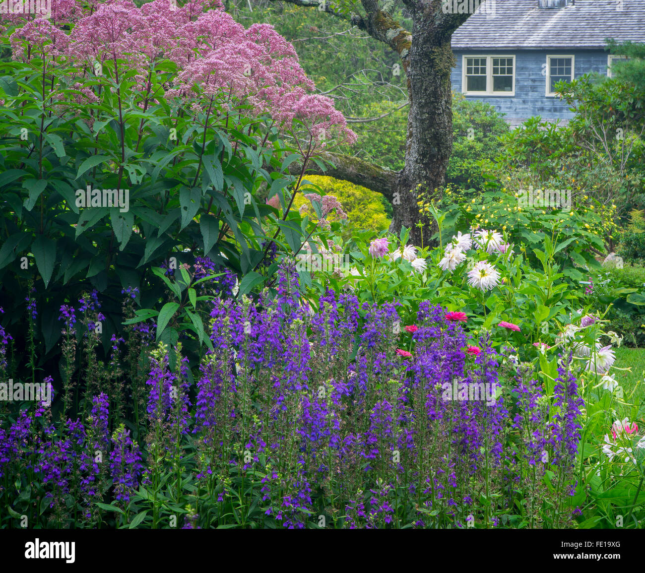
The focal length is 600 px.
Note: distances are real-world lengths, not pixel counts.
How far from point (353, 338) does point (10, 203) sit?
189 centimetres

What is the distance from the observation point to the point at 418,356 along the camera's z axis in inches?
116

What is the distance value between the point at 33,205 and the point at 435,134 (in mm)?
7846

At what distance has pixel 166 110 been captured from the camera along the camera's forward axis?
323 centimetres

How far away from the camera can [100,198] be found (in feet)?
9.89

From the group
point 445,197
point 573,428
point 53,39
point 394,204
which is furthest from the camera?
point 394,204

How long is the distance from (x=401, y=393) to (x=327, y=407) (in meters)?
0.55

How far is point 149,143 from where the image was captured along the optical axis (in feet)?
10.6

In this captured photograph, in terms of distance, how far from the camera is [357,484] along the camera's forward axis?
257 cm

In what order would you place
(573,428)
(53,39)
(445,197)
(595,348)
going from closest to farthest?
1. (573,428)
2. (53,39)
3. (595,348)
4. (445,197)

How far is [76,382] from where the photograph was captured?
3.21 m

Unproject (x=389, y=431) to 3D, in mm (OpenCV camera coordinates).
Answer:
(294, 636, 2623)

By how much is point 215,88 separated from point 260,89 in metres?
0.67

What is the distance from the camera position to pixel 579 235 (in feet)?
21.2

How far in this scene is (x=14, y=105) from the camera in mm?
3404

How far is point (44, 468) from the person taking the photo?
271 cm

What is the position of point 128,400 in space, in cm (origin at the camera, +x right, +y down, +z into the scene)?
(-110, 65, 340)

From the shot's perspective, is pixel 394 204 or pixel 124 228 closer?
pixel 124 228

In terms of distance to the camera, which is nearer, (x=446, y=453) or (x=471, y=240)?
(x=446, y=453)

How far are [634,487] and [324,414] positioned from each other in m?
1.56

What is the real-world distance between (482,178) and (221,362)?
18769 millimetres

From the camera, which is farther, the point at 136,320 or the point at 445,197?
the point at 445,197

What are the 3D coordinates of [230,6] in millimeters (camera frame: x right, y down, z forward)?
(-2205, -6705, 14375)
